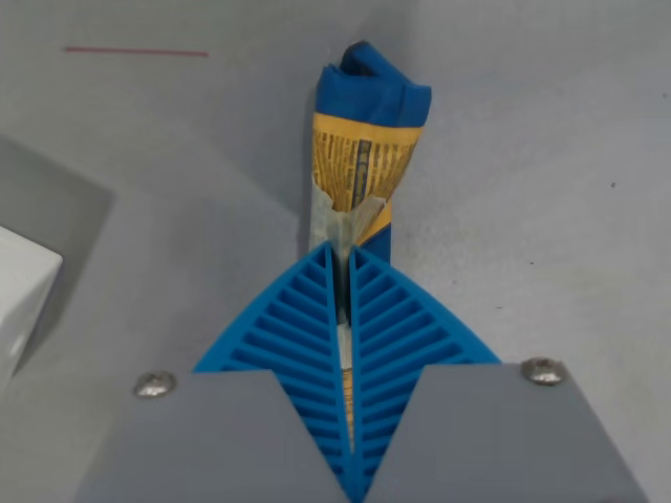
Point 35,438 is zero millimetres above the work surface.
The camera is two hundred seven millimetres above the work surface.
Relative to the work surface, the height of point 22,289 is thirty-one millimetres.
